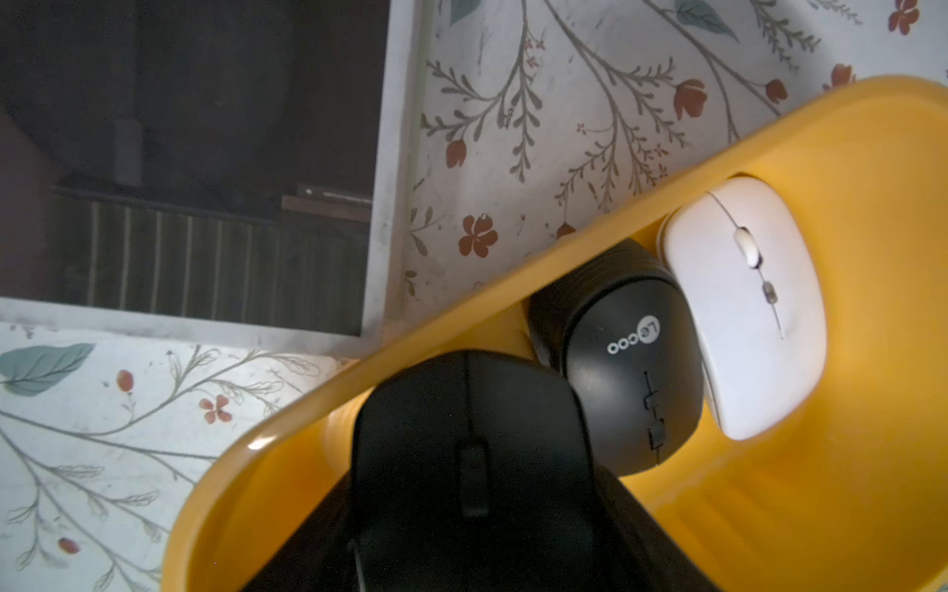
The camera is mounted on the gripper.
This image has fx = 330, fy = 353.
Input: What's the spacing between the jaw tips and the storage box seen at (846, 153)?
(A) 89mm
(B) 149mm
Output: B
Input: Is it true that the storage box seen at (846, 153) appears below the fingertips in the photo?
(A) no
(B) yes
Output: A
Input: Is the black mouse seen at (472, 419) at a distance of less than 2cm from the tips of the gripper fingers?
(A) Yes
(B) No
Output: B
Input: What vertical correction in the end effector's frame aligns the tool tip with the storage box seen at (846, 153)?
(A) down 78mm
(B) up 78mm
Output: B
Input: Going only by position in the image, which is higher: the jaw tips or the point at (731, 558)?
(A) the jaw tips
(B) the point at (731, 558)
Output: A
